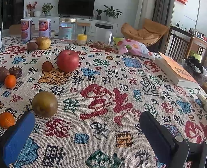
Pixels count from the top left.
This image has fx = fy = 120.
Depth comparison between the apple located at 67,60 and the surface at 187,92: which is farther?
Comparing the surface at 187,92 and the apple located at 67,60, the more distant object is the surface at 187,92.

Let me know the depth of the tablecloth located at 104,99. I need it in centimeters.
The camera is separated from the tablecloth located at 104,99 by 28cm.

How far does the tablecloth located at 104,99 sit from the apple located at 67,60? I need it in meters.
The 3D distance between the apple located at 67,60 and the tablecloth located at 104,99 comes to 0.14m.

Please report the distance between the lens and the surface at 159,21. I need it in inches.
The surface at 159,21 appears at a camera distance of 84in.

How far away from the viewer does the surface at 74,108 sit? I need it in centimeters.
The estimated depth of the surface at 74,108 from the camera is 24cm.

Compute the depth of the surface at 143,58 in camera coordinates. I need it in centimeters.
The surface at 143,58 has a depth from the camera of 56cm.

